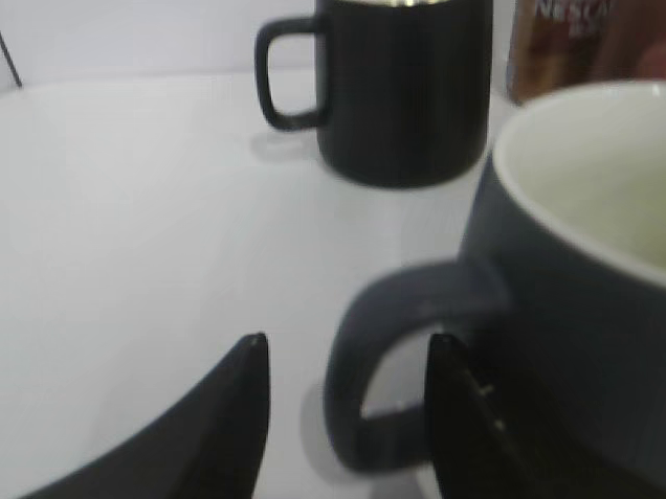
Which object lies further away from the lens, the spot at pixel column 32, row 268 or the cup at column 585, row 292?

spot at pixel column 32, row 268

